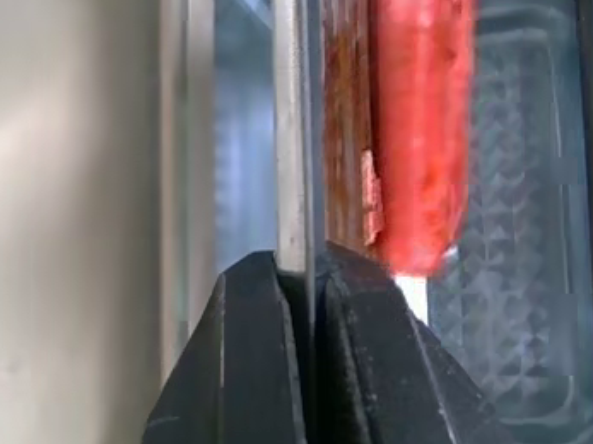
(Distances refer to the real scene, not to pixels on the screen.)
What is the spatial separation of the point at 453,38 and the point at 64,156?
0.119m

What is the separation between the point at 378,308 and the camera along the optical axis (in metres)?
0.072

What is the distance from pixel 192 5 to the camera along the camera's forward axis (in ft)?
0.600

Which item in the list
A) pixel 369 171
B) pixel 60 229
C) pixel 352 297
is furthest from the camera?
pixel 60 229

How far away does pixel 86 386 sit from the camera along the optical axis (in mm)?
207

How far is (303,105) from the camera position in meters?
0.079

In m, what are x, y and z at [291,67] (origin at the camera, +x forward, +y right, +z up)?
(0.078, -0.001, 0.018)

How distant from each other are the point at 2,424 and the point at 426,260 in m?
0.116

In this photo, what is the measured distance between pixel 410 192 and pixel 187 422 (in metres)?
0.098

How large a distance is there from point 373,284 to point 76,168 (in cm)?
15.6

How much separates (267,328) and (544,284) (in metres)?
0.227

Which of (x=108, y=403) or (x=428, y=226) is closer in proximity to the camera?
(x=428, y=226)

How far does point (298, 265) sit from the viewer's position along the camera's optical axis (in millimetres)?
77

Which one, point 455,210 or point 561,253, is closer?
point 455,210

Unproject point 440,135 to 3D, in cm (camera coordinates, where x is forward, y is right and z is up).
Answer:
(15.0, 3.1, 1.9)

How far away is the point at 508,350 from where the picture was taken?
10.89 inches

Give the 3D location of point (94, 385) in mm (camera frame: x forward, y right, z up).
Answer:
(211, -64, -52)

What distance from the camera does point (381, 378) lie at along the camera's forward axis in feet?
0.212

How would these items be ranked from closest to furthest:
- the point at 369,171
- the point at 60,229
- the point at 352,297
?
the point at 352,297 < the point at 369,171 < the point at 60,229

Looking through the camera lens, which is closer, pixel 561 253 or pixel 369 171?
pixel 369 171

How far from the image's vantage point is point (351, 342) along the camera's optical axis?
68 mm

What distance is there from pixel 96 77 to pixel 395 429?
7.35 inches

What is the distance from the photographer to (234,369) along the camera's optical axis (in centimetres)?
6.4
